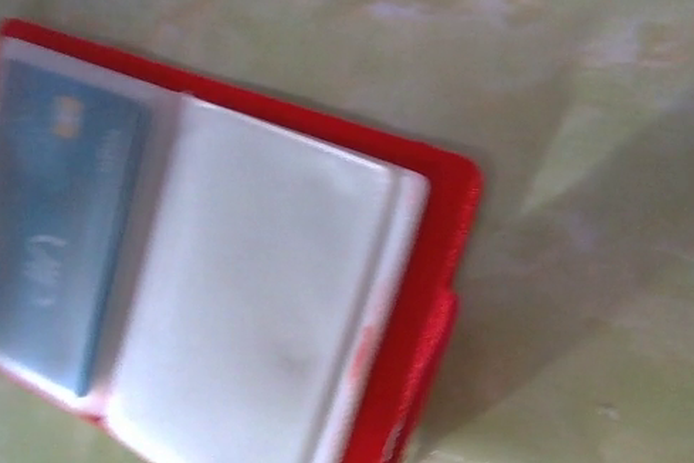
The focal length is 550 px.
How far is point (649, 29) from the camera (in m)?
0.115
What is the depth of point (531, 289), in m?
0.125
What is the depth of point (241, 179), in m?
0.139
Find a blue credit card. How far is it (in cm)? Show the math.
Pixel: (61, 171)
Edge pixels: (15, 366), (80, 81)
Span in pixels = sqrt((80 - 15)**2 + (366 - 81)**2) = 292 px
Real span ~ 8.7 cm
Depth = focal length * real span / span in pixels = 550 * 8.7 / 292 = 16.4 cm
